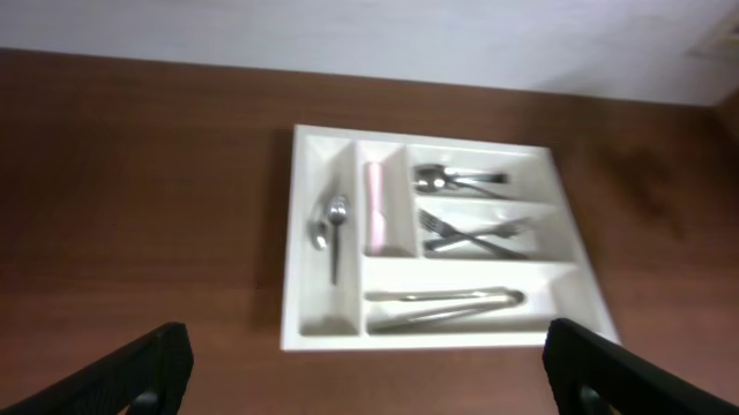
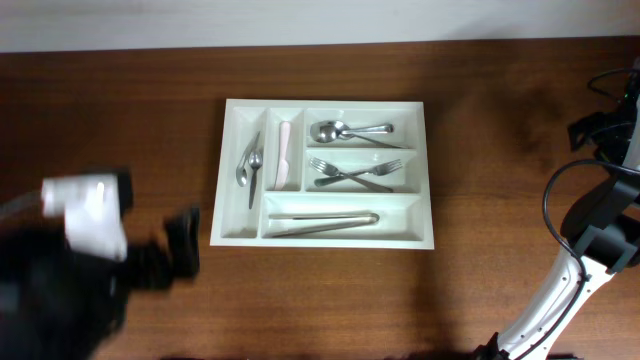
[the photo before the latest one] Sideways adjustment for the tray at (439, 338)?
0.083 m right, more or less.
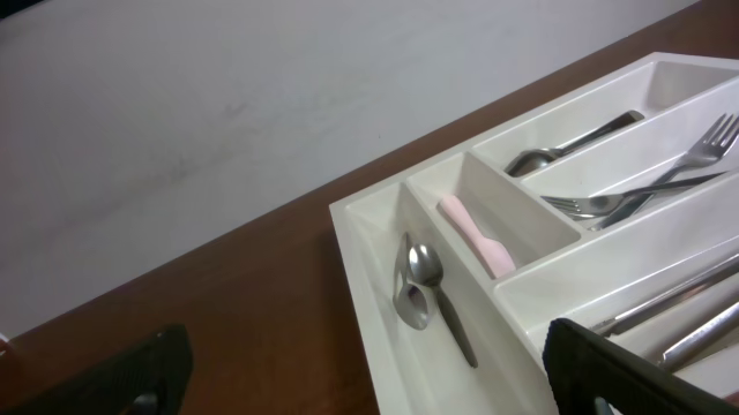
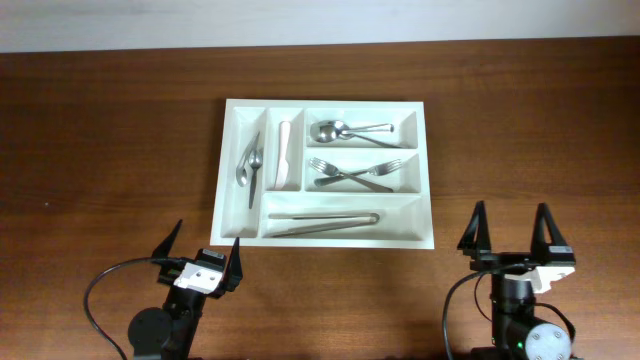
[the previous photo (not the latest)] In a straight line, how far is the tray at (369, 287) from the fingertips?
0.205 m, roughly.
